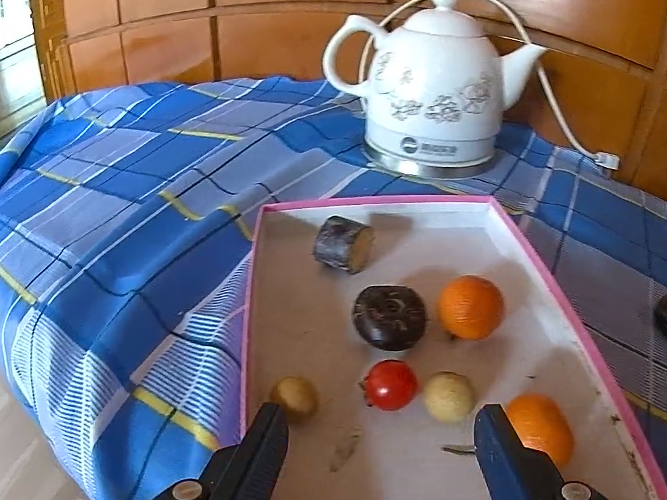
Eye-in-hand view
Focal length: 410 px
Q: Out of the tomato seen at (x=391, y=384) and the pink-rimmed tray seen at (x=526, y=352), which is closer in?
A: Looks like the tomato.
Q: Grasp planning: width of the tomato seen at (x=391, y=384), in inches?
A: Roughly 1.1 inches.
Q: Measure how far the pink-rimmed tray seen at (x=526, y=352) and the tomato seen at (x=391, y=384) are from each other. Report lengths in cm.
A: Straight line: 9.7 centimeters.
